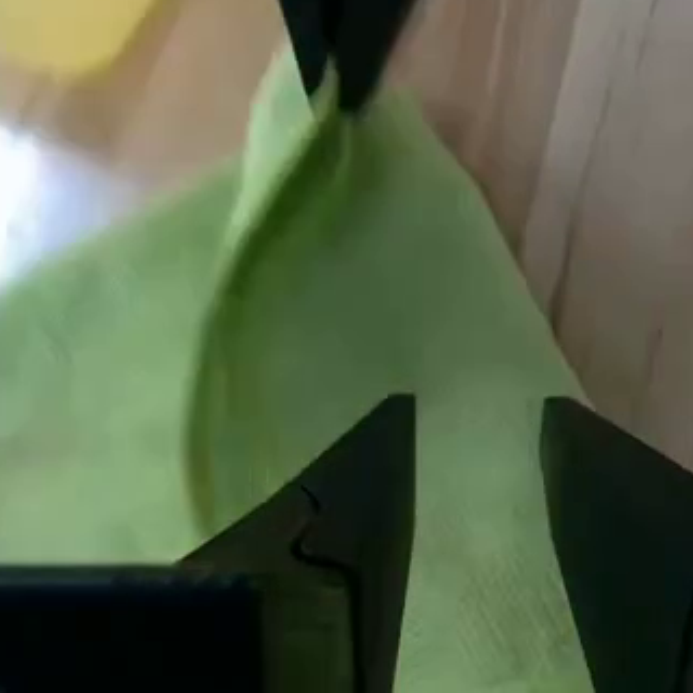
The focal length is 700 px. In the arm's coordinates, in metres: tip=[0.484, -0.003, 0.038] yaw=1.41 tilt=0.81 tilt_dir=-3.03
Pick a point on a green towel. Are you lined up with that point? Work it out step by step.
Green towel: at (107, 410)
Going straight down, the gripper lands at: (526, 473)
Error right in the image ~ -0.099 m
Error up in the image ~ 0.018 m
Image right, in the arm's axes = (cos(yaw), sin(yaw)) = (cos(1.41), sin(1.41)) = (0.160, 0.987)
Image up, in the arm's axes = (-sin(yaw), cos(yaw)) = (-0.987, 0.160)
Move = error right * image right + error up * image up = -0.099 * (0.160, 0.987) + 0.018 * (-0.987, 0.160) = (-0.034, -0.095) m
New position = tip + move = (0.484, -0.003) + (-0.034, -0.095) = (0.450, -0.098) m
Distance to move = sqrt((-0.034)**2 + (-0.095)**2) = 0.101 m
Lined up (within 0.02 m)? 0.101 >= 0.02, so no
